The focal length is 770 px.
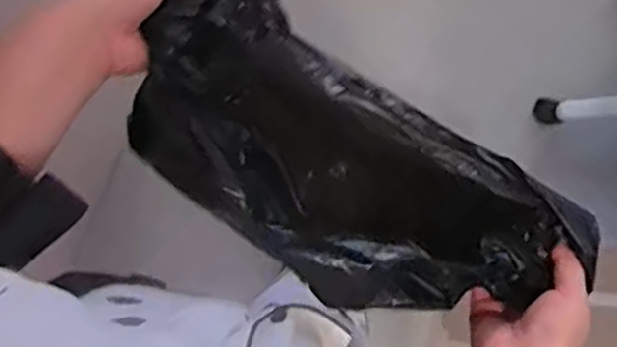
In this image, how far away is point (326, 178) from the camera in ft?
2.683

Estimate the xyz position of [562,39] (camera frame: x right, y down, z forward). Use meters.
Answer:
(0.502, -0.265, 1.542)

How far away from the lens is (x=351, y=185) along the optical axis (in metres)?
0.845

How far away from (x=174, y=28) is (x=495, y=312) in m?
0.326

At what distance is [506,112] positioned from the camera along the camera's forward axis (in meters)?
1.505

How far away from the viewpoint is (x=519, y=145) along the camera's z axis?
57.74 inches

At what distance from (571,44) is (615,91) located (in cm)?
12.5

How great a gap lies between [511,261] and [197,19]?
0.293 metres

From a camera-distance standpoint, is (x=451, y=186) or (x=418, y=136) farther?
(x=451, y=186)

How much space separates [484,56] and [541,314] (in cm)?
103.9

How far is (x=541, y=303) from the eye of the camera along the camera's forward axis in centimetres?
57.3

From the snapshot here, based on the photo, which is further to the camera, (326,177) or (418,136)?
(326,177)

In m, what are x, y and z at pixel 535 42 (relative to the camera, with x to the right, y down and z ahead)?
(0.450, -0.260, 1.543)

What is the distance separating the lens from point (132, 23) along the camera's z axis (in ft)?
1.721

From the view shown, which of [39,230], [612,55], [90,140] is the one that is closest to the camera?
[39,230]

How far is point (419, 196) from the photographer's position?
0.873 meters

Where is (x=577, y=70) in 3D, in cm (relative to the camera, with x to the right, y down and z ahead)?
(52.7, -20.4, 153.6)

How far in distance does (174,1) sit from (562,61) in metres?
1.164

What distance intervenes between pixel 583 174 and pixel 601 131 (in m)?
0.086

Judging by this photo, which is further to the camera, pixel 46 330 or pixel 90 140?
pixel 90 140

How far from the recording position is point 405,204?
0.870 m

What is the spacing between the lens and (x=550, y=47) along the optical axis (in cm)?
153.9

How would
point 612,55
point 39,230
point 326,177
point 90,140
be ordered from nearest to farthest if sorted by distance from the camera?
point 39,230 < point 326,177 < point 90,140 < point 612,55
